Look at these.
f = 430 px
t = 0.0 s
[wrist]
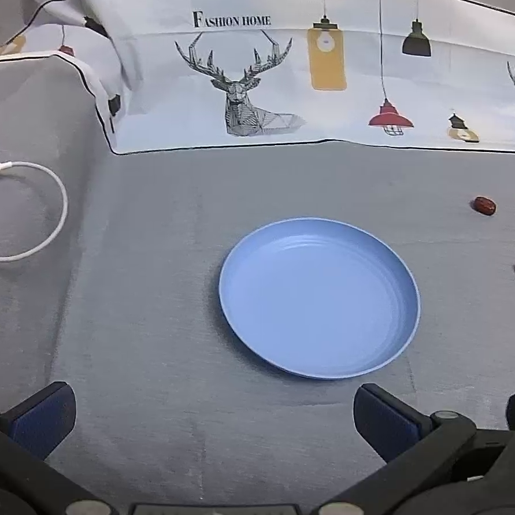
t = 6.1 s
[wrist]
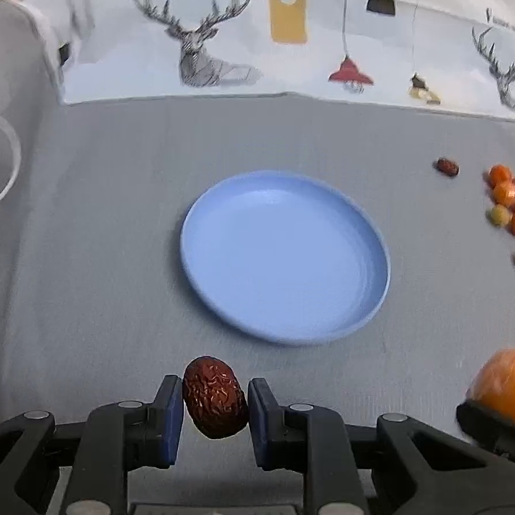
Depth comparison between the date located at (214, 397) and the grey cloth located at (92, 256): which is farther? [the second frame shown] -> Of the date located at (214, 397) and the grey cloth located at (92, 256), the one with the larger depth is the grey cloth.
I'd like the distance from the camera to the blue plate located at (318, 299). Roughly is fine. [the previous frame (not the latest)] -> The distance from the camera to the blue plate located at (318, 299) comes out to 42 centimetres.
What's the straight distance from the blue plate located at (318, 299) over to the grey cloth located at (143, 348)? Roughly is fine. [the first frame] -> The estimated distance from the grey cloth located at (143, 348) to the blue plate located at (318, 299) is 18 centimetres.
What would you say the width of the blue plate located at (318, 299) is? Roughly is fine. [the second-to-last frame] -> The real width of the blue plate located at (318, 299) is roughly 20 centimetres.
